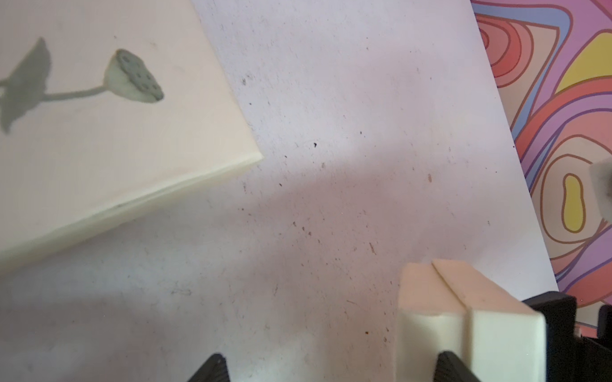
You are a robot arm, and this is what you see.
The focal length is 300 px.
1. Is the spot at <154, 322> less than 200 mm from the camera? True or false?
True.
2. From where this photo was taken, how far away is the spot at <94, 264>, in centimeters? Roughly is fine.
11 cm.
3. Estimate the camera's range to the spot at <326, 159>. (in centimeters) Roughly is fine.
19 cm.
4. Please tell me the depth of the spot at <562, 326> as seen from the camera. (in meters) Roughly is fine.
0.16 m.
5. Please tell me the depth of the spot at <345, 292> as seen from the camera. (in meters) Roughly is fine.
0.18 m.
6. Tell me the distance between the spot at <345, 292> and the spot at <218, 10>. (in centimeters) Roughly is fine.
16 cm.
